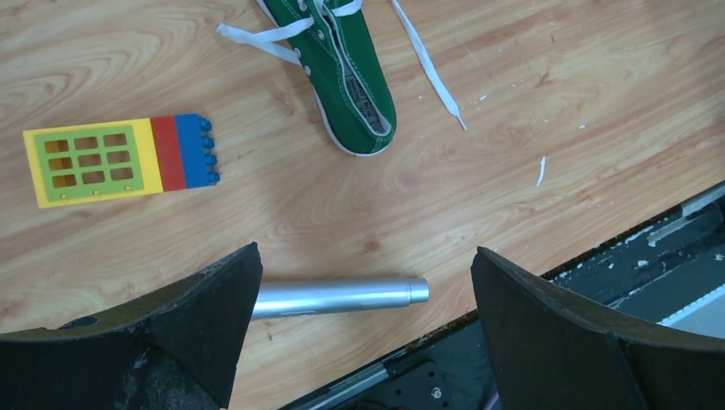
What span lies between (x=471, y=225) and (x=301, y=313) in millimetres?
201

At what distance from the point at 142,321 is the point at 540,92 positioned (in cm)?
43.5

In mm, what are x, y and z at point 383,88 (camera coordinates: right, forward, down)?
(13, 336, -110)

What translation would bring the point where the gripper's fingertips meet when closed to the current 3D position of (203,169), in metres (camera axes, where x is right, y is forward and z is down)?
(-0.143, 0.172, -0.052)

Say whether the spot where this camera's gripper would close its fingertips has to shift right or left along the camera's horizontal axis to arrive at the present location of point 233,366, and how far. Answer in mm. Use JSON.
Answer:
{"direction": "left", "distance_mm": 43}

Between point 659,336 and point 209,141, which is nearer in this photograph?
point 659,336

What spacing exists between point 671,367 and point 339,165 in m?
0.336

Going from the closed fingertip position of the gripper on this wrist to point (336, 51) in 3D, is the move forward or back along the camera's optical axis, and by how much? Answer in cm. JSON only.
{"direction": "forward", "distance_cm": 15.8}

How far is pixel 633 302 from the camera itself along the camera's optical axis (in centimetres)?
44.4

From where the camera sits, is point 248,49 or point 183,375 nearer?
point 183,375

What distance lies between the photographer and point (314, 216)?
37.3 centimetres

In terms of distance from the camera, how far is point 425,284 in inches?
14.80

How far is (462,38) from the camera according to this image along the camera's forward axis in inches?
15.21

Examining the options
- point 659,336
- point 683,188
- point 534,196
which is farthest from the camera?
point 683,188

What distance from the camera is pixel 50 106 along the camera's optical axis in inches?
12.77

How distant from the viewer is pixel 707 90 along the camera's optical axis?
1.460 feet

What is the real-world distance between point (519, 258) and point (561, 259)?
0.177 feet

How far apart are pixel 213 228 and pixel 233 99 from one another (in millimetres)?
125

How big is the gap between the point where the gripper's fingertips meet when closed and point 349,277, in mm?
242

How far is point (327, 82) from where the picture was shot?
315 mm

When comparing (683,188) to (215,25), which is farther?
(683,188)

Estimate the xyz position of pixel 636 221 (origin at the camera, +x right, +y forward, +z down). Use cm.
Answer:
(32.2, 44.1, 1.6)

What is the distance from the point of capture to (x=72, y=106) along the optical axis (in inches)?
12.89

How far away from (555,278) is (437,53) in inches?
11.30

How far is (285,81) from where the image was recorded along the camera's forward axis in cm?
35.8

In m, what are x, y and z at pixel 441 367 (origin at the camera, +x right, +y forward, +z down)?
(0.080, 0.409, 0.177)

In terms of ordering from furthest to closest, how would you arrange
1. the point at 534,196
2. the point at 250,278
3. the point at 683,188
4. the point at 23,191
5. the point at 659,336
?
the point at 683,188 → the point at 534,196 → the point at 23,191 → the point at 250,278 → the point at 659,336
